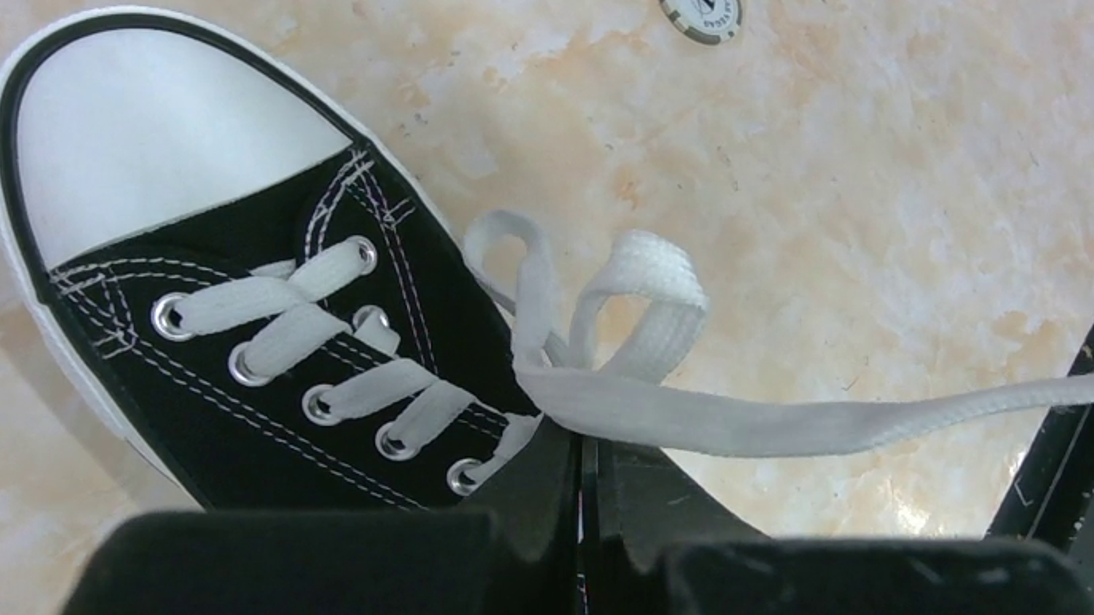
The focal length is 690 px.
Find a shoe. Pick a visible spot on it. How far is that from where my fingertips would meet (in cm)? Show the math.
Where the fingertips would meet: at (593, 401), depth: about 14.9 cm
Shoe: at (271, 320), depth: about 14.0 cm
Ahead = object depth - fingertip depth = 14.0 - 14.9 = -0.9 cm
Right of the fingertips: about -6.6 cm
Down from the fingertips: about -1.8 cm
Straight-line distance = sqrt(ahead^2 + right^2 + down^2) = sqrt((-0.9)^2 + (-6.6)^2 + (-1.8)^2) = 6.9 cm
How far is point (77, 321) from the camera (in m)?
0.137
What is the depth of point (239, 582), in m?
0.032
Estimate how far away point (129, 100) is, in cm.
14.3
